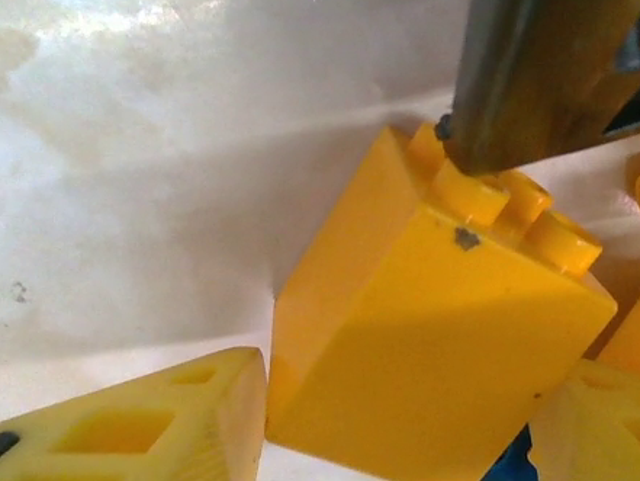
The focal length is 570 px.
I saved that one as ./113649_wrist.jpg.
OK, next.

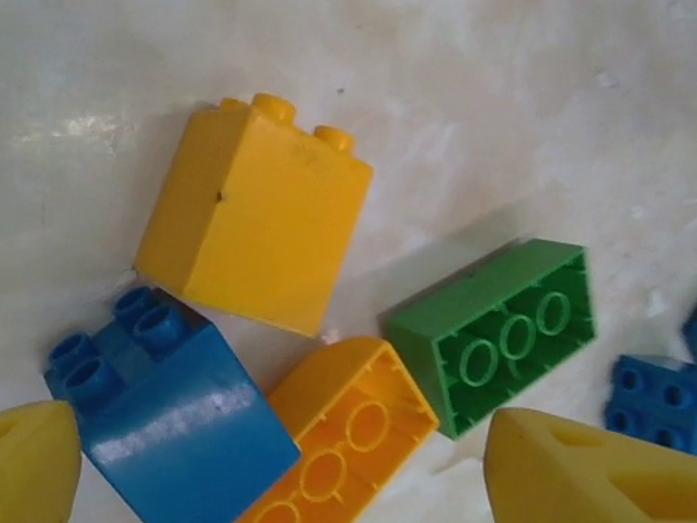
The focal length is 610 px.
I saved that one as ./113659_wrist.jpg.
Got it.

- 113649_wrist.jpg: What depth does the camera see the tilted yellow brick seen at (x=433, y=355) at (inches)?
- Seen from the camera, the tilted yellow brick seen at (x=433, y=355) lies at a depth of 3 in.
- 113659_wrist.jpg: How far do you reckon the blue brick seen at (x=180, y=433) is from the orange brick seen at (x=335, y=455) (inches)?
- The actual distance between the blue brick seen at (x=180, y=433) and the orange brick seen at (x=335, y=455) is close to 2 in.
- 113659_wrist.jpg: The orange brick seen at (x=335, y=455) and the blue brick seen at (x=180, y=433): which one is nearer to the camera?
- For the orange brick seen at (x=335, y=455) versus the blue brick seen at (x=180, y=433), closer to the camera is the blue brick.
